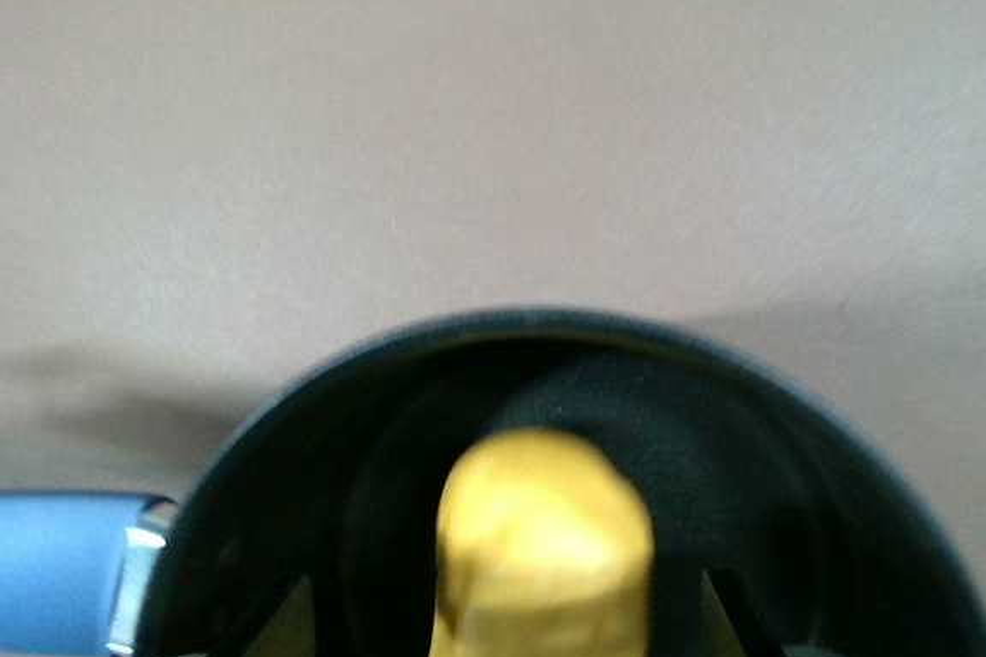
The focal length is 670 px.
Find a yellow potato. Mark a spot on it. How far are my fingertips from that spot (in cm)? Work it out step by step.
Where the fingertips would meet: pixel (508, 582), depth ~ 16.4 cm
Yellow potato: pixel (545, 587), depth ~ 14.9 cm
Forward = object depth - fingertip depth = 14.9 - 16.4 = -1.5 cm
Right of the fingertips ~ 0.9 cm
Down from the fingertips ~ -0.4 cm
Straight-line distance = sqrt(forward**2 + right**2 + down**2) = sqrt((-1.5)**2 + 0.9**2 + (-0.4)**2) = 1.8 cm
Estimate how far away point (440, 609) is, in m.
0.160
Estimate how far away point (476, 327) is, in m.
0.114
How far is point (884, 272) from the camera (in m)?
0.189
